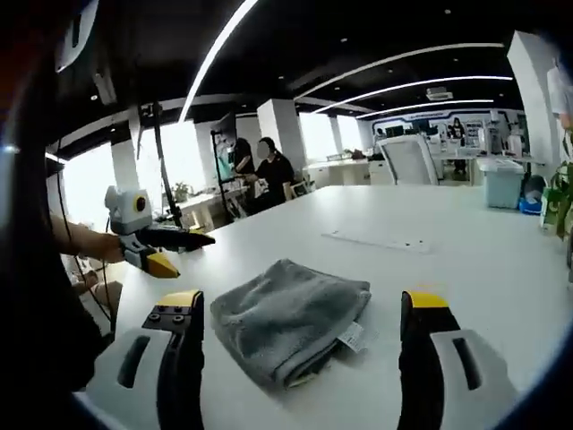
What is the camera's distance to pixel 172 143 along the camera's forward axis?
359.7 centimetres

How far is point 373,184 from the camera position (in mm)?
2715

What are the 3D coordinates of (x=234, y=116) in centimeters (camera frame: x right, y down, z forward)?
(-64.1, -93.7, 167.9)

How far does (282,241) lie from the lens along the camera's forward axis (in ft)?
1.696

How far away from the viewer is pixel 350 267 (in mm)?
335

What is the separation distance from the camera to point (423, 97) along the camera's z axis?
4.345 meters

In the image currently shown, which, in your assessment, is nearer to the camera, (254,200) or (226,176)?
(226,176)

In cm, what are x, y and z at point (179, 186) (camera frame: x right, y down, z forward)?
(-197.0, -36.3, 270.9)

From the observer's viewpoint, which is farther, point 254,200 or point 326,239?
point 254,200

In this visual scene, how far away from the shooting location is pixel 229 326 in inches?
7.62

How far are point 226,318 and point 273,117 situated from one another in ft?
15.218

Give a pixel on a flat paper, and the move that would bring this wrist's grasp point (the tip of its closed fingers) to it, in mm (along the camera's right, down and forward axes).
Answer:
(376, 239), offset (173, 17, 284)

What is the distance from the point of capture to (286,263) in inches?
12.14

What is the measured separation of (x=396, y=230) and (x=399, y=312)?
10.51 inches

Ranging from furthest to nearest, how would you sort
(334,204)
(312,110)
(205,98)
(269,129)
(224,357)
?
(312,110)
(269,129)
(205,98)
(334,204)
(224,357)

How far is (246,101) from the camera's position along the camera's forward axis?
4112 mm

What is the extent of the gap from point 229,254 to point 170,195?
602 mm

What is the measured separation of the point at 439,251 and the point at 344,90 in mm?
5416
